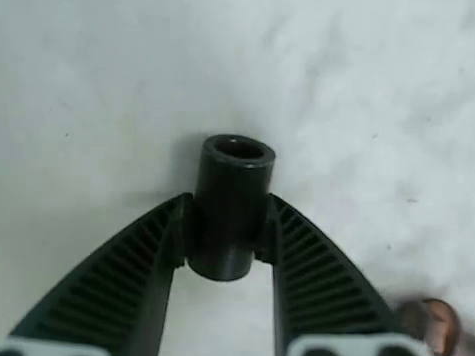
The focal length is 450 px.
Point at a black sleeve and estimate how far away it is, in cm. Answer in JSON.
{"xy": [232, 184], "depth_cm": 12.2}
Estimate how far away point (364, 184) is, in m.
0.146
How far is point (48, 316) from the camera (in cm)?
9.0
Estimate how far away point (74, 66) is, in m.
0.137
